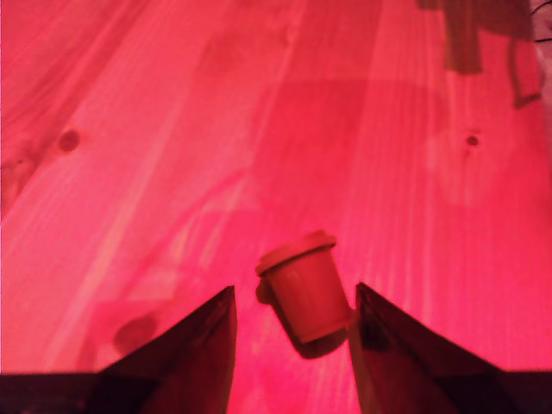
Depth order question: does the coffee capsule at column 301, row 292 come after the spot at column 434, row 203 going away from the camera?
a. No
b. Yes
a

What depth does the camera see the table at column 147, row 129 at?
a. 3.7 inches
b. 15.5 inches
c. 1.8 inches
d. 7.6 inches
d

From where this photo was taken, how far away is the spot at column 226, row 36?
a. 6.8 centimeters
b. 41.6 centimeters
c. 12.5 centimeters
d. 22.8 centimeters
d

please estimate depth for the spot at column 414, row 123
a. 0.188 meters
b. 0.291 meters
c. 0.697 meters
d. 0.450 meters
a

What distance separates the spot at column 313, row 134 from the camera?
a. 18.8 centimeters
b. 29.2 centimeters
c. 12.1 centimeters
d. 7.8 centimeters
a

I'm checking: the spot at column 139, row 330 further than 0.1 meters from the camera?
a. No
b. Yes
b

